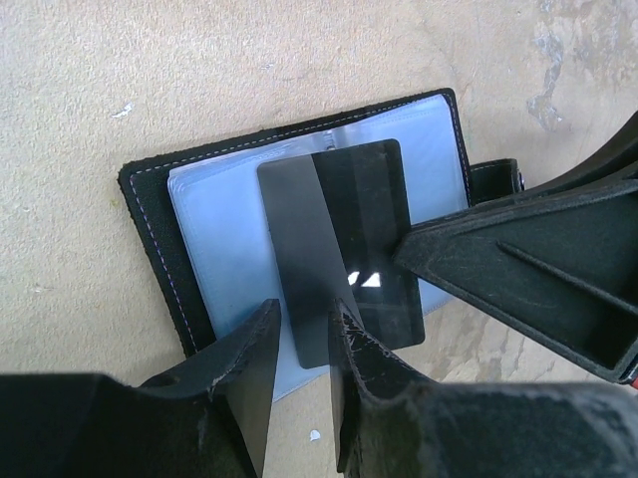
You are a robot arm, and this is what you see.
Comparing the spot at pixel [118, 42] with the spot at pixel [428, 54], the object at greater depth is the spot at pixel [428, 54].
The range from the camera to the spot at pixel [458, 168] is 188 mm.
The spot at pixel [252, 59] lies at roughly 143 mm from the camera.
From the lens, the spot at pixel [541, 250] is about 132 mm away.
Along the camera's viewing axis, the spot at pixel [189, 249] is 129 mm out.
